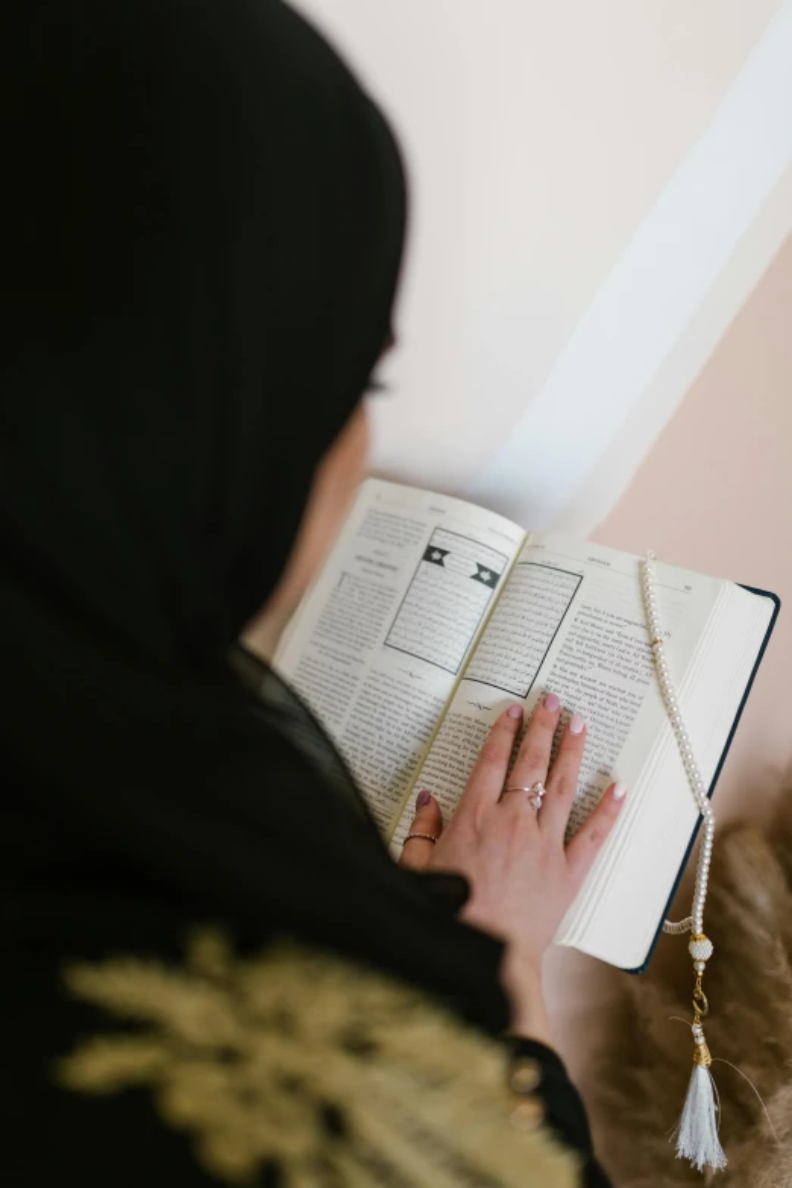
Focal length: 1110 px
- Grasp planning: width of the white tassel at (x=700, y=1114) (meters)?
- 0.020 meters.
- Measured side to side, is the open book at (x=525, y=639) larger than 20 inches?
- No.
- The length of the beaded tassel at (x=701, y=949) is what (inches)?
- 13.4 inches.
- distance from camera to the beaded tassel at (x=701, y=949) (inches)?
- 24.1 inches.
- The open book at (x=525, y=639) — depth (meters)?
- 0.639 meters.
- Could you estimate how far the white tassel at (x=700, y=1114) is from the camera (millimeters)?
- 606 millimeters.
